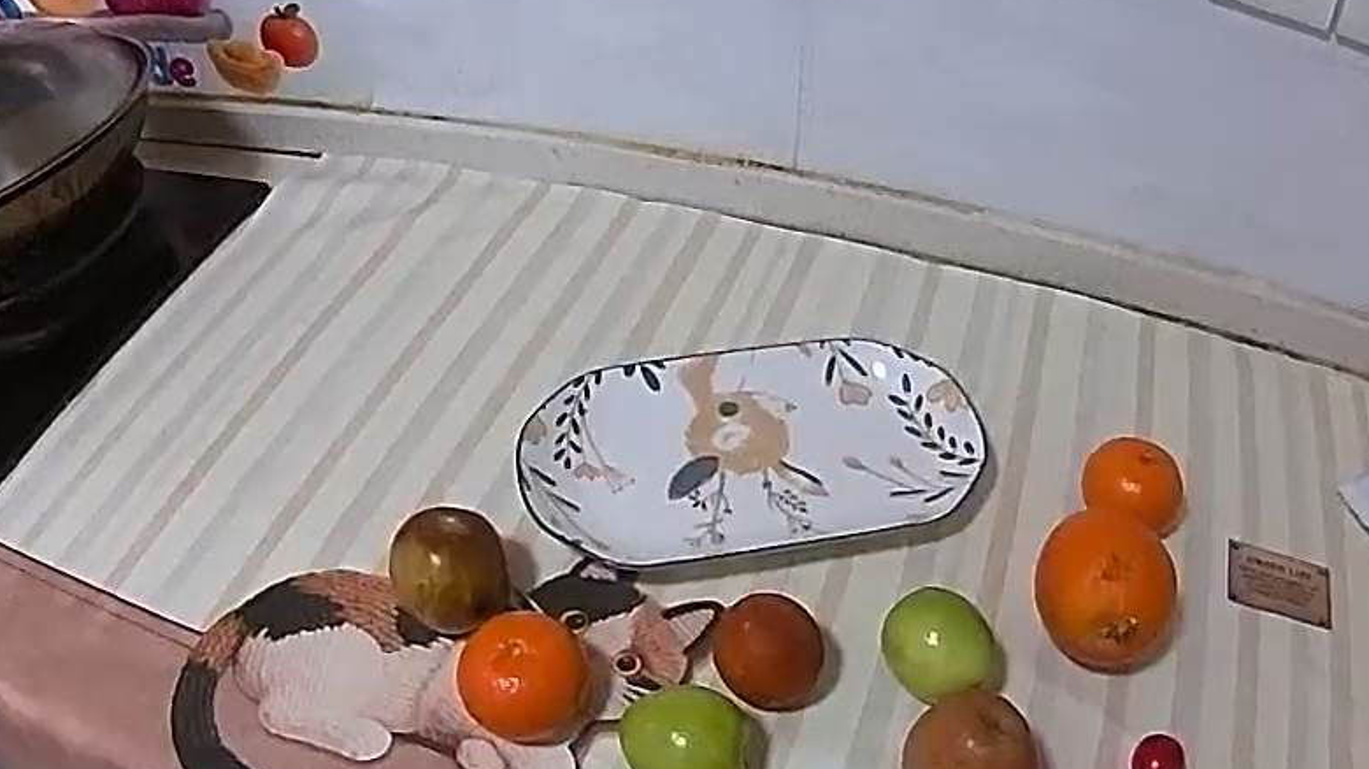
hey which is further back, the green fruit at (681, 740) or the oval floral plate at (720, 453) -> the oval floral plate
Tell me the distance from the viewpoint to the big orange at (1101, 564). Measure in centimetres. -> 50.3 cm
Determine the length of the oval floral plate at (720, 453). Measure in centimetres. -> 27.8 cm
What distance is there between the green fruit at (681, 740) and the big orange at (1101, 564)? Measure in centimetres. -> 22.8 cm
